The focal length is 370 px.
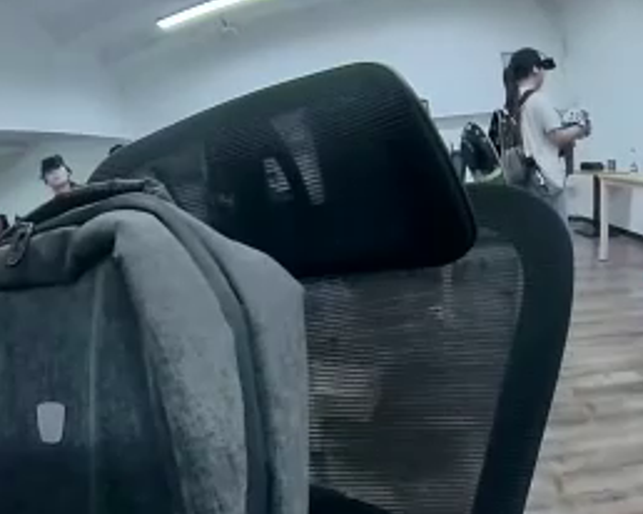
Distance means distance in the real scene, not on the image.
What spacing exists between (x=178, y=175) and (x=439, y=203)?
22.4cm

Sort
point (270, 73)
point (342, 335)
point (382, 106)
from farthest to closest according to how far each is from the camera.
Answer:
point (270, 73)
point (342, 335)
point (382, 106)

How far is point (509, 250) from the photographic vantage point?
13.16 inches

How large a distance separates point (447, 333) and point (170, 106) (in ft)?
18.83

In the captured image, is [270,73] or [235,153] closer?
[235,153]

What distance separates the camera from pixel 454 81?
4.96m

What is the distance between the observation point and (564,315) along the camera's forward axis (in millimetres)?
306

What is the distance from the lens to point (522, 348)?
318 millimetres

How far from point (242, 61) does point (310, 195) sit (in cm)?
548.6

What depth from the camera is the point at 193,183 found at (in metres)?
0.34

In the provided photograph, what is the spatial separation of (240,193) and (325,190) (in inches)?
2.94

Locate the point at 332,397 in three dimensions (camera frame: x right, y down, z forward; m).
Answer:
(0.015, 0.131, 0.348)

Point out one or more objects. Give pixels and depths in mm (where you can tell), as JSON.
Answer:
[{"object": "backpack", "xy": [51, 430]}, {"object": "chair", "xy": [439, 355], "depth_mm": 334}]

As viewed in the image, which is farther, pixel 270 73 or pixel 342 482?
pixel 270 73

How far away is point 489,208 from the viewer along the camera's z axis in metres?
0.34

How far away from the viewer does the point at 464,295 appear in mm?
336

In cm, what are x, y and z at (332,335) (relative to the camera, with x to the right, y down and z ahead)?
(1.2, 7.1, 35.3)

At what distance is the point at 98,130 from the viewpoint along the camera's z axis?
4585mm
